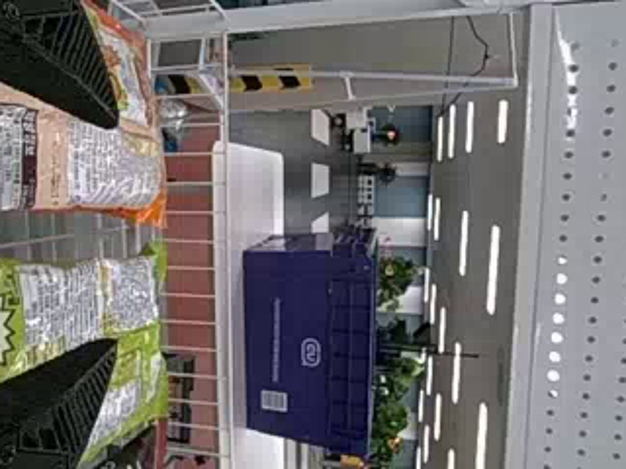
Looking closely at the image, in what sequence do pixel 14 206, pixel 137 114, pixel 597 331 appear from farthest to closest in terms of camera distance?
pixel 597 331
pixel 137 114
pixel 14 206

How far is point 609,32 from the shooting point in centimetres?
32.1

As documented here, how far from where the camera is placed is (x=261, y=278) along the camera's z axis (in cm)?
108.6

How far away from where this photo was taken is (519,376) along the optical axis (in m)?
0.356

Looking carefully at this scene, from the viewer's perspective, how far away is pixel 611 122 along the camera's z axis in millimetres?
327

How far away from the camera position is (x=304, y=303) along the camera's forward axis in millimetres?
1051

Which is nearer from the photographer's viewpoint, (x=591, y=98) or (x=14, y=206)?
(x=14, y=206)

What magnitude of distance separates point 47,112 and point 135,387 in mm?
215

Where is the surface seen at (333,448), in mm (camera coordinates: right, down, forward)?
(50, 538, 1065)

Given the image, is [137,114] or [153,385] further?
[153,385]

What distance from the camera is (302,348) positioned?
3.504 feet

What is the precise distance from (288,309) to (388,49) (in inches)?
53.33

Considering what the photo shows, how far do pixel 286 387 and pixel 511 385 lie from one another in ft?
2.679

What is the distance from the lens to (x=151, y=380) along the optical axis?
1.142 ft

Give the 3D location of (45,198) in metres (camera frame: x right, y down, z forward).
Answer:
(-0.147, -0.020, 0.222)

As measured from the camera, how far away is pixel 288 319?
107.1cm

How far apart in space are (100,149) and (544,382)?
379mm

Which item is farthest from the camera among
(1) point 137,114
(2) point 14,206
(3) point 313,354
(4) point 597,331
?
(3) point 313,354

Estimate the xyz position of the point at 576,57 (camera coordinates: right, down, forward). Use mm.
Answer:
(196, -132, 326)

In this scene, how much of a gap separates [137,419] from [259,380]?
31.83 inches

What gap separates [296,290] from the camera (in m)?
1.054

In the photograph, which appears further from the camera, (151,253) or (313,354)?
(313,354)

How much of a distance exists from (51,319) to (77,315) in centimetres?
2.1
